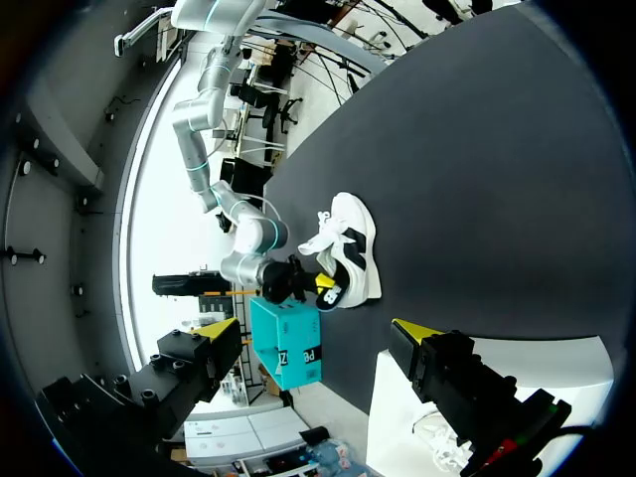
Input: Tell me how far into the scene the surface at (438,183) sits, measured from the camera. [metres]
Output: It's about 0.340 m away.
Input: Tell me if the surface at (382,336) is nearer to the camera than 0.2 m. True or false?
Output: false
